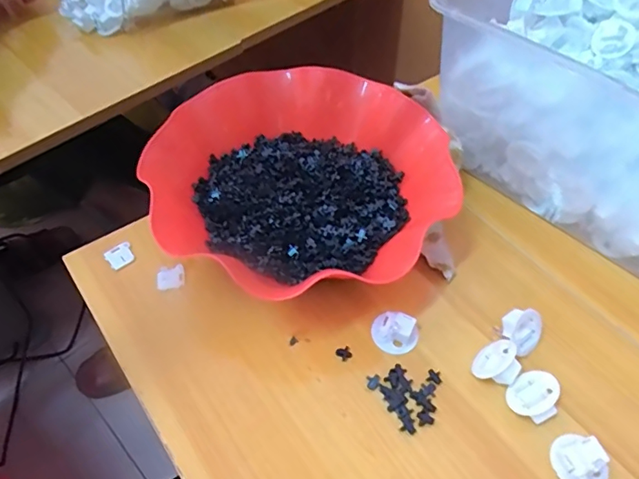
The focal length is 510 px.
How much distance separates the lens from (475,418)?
324mm

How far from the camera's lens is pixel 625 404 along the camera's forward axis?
1.073 ft

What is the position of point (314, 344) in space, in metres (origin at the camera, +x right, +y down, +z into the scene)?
(-0.003, 0.073, 0.354)

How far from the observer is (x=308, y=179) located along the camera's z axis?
41.3 centimetres

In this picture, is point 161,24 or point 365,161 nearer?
point 365,161

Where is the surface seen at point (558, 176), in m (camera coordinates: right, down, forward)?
(0.178, -0.047, 0.380)

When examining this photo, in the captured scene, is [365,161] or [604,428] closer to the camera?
[604,428]

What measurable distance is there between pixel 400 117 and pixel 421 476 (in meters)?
0.260

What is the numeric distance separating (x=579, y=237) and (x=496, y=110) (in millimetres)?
124

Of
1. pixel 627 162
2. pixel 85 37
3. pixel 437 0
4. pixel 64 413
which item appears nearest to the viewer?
pixel 437 0

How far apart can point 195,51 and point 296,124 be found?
0.688ft

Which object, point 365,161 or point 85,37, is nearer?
point 365,161

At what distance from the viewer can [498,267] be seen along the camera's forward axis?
0.395m

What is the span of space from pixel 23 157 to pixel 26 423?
0.490 meters

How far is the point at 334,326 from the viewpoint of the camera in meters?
0.360

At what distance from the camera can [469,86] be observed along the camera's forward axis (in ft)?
1.276

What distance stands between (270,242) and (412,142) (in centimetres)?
13.5

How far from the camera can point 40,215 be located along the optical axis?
3.041 ft

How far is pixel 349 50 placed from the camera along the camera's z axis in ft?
2.377

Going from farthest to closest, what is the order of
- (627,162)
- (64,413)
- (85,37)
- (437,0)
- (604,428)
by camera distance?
1. (64,413)
2. (85,37)
3. (627,162)
4. (437,0)
5. (604,428)

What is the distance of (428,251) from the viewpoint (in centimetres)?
38.2

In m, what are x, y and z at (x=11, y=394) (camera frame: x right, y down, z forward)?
(-0.476, 0.240, 0.786)

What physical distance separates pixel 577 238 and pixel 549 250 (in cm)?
2.6
